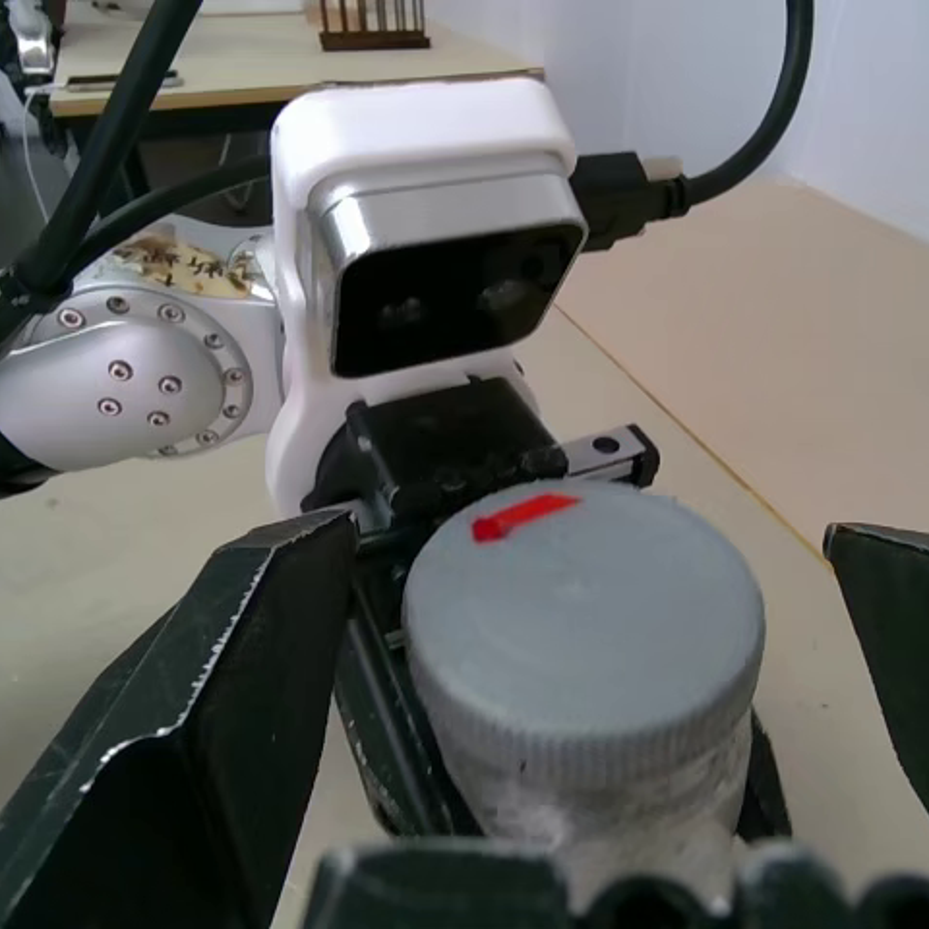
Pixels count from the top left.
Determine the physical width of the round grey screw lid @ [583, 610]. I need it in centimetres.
about 4.6 cm
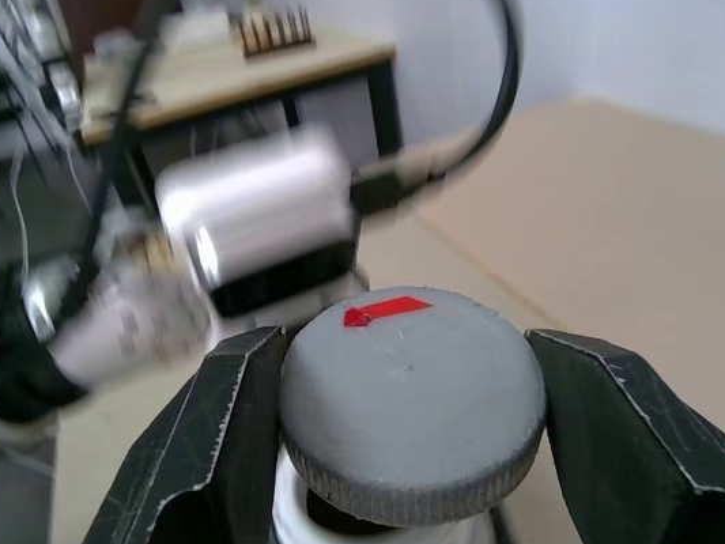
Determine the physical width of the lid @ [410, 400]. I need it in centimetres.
about 4.2 cm
